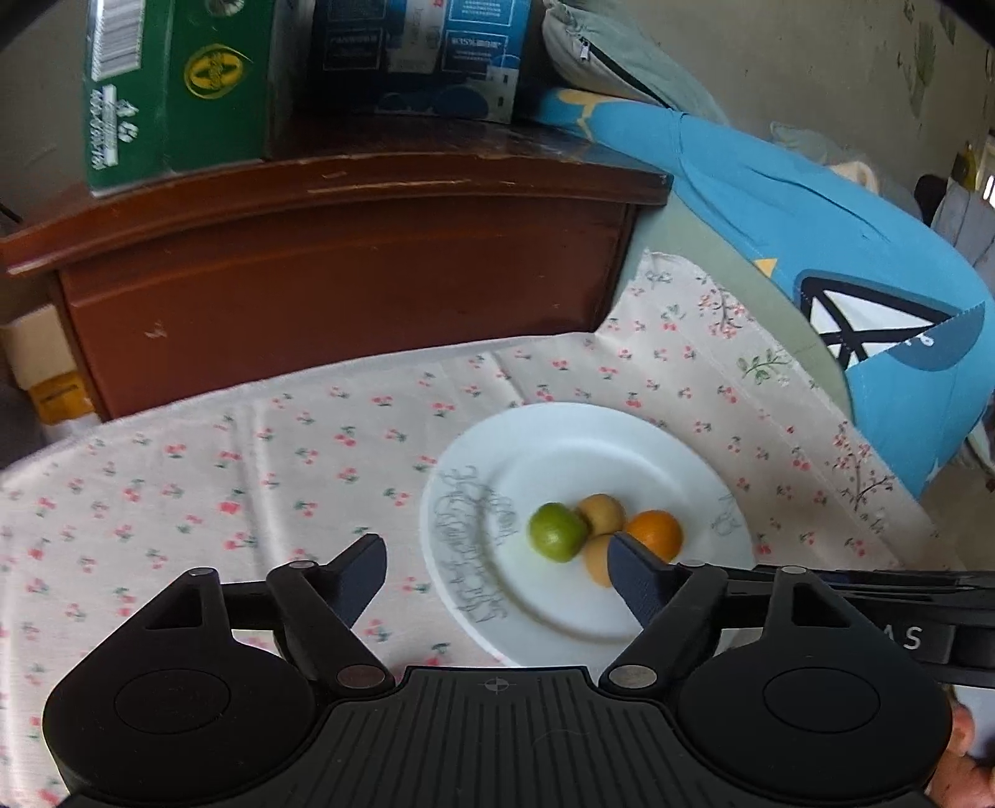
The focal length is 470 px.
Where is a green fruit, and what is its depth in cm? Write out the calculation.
Position in the image: (558, 534)
Endpoints: (532, 515), (580, 549)
Apparent size = sqrt((580 - 532)^2 + (549 - 515)^2) = 59 px
Actual size: about 3.1 cm
Depth = focal length * actual size / apparent size = 470 * 3.1 / 59 = 24.7 cm
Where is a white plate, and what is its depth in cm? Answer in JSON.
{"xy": [536, 613], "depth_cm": 22.4}
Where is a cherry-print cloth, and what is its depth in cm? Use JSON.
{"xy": [240, 481], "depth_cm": 25.4}
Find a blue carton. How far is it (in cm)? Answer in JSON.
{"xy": [416, 57], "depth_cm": 36.5}
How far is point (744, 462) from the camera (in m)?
0.327
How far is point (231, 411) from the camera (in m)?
0.290
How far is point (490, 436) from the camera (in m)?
0.300
